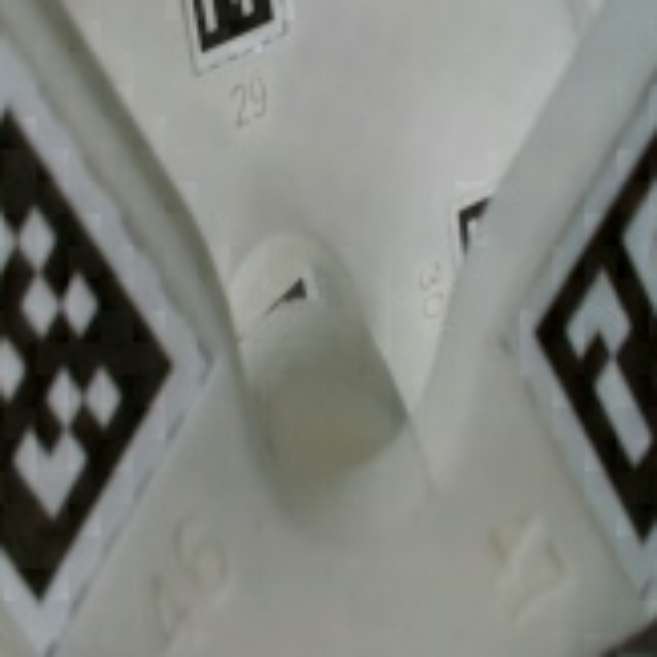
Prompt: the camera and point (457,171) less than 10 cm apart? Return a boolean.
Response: False

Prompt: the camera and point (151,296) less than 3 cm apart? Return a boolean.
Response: False

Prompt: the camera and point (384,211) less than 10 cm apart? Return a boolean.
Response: False

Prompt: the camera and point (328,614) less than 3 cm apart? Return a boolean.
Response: False

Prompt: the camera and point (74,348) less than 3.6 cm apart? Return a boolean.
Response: False

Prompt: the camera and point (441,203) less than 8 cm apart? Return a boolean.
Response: False

